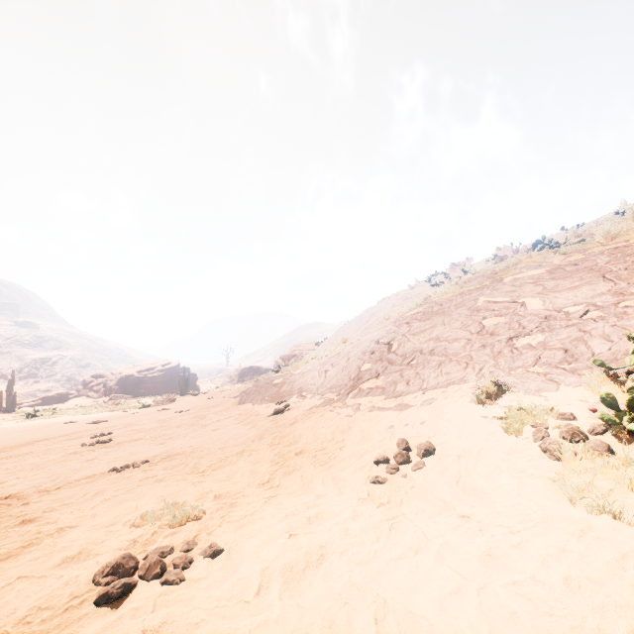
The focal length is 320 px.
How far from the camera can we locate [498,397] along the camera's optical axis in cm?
438

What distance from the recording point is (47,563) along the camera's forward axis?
8.21ft

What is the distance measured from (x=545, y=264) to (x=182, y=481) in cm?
932

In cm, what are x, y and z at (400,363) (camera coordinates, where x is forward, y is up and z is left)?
(704, -102, -186)

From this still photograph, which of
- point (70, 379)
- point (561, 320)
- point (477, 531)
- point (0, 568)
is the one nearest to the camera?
point (477, 531)

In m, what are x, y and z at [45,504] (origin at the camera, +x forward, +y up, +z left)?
(3.81, -2.26, 3.27)

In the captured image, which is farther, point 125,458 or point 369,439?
point 125,458

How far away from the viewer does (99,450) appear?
23.1 feet

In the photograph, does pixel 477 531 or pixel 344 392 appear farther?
pixel 344 392

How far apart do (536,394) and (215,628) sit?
4168mm

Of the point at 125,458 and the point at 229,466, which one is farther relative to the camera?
the point at 125,458

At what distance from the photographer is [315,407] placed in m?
7.39

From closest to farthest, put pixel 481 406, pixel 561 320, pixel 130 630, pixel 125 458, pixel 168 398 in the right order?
pixel 130 630, pixel 481 406, pixel 561 320, pixel 125 458, pixel 168 398

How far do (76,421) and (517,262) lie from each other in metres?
18.1

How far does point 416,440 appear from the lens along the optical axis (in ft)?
13.2

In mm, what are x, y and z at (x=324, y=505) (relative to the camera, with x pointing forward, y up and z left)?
(2941, -1751, -69)

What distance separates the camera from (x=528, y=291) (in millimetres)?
6852

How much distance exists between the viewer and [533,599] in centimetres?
164

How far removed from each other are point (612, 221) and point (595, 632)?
13.7m

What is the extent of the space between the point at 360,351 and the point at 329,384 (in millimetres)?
1323

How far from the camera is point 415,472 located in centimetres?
326

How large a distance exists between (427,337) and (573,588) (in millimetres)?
5957

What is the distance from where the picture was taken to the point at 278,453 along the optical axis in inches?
198
